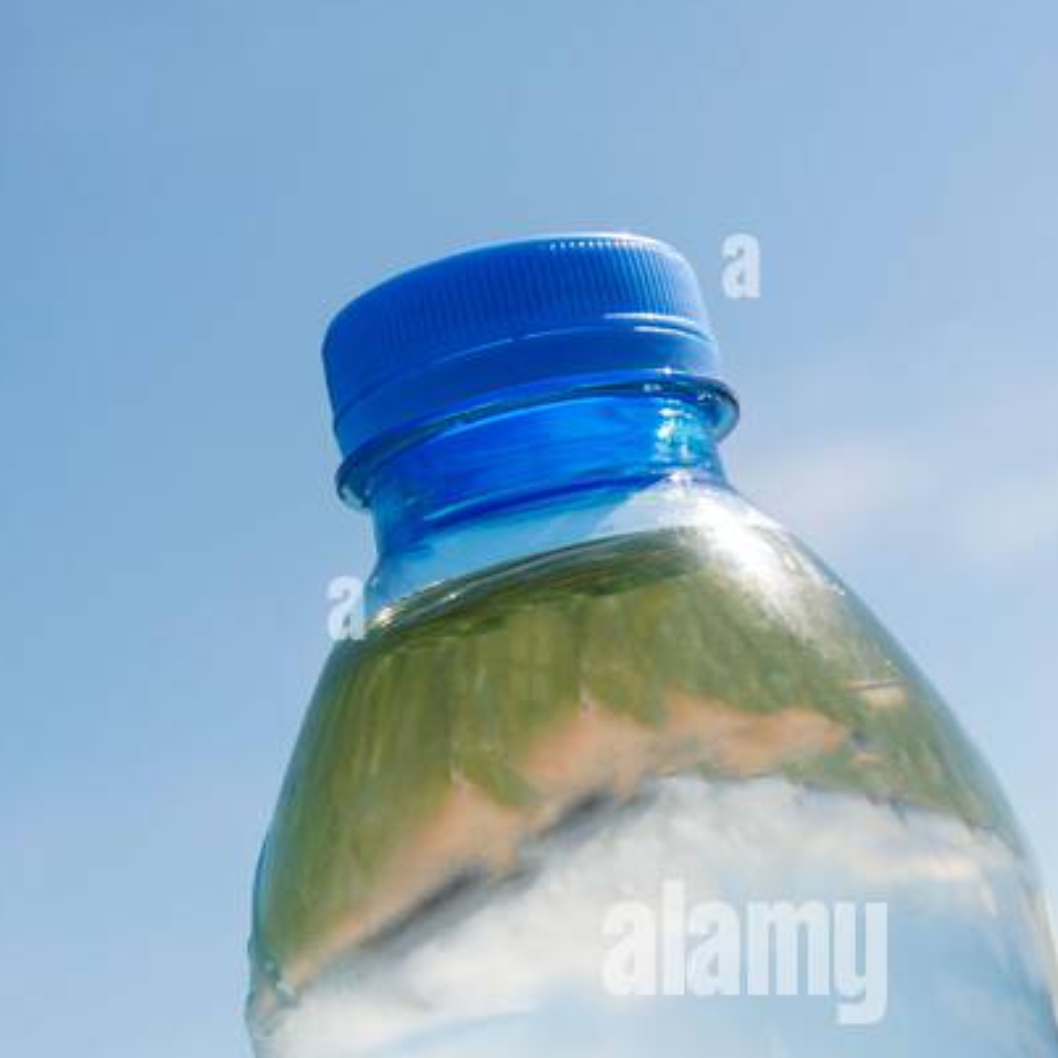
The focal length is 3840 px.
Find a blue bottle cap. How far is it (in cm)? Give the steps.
Location: (511, 338)
Edge pixels: (327, 380), (701, 296)
Size in the image = √((701 − 327)² + (380 − 296)²) = 383 px
Physical size ≈ 2.9 cm
Distance from the camera = focal length × physical size ÷ size in the image = 3840 × 2.9 ÷ 383 = 29.1 cm
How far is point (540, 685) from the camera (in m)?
0.317
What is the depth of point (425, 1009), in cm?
32.0
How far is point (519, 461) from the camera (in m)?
0.298
